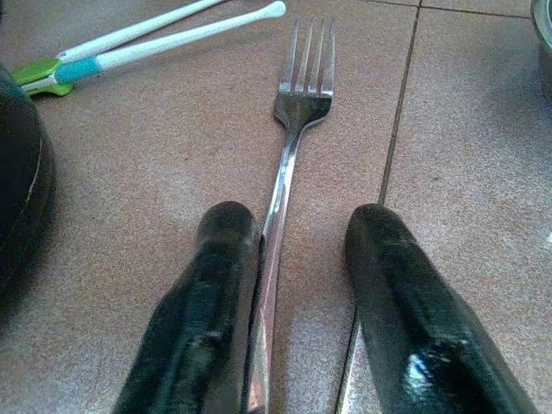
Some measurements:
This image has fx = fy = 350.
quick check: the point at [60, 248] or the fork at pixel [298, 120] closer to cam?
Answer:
The nearer one is the point at [60, 248].
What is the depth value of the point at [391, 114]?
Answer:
14.4 cm from the camera.
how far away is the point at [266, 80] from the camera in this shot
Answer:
Close to 16.2 cm.
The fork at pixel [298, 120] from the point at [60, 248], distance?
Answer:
roughly 9.9 cm
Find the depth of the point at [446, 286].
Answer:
Its depth is about 6.9 cm.
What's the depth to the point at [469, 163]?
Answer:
Maybe 12.6 cm.
